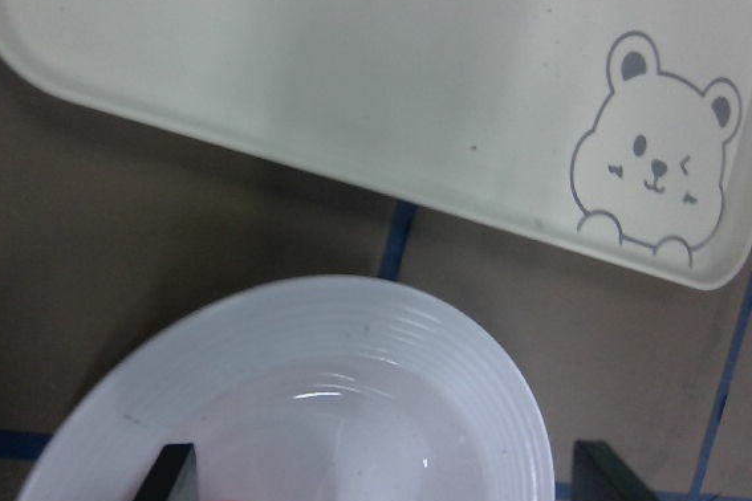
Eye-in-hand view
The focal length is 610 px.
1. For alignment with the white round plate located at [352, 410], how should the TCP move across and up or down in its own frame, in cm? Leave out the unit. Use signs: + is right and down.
[-0.4, 2.2]
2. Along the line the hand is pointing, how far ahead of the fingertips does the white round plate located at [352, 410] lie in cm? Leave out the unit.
8.8
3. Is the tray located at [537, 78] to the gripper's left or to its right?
right
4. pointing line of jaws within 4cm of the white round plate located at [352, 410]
Yes
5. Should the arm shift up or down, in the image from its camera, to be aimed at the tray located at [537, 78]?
up
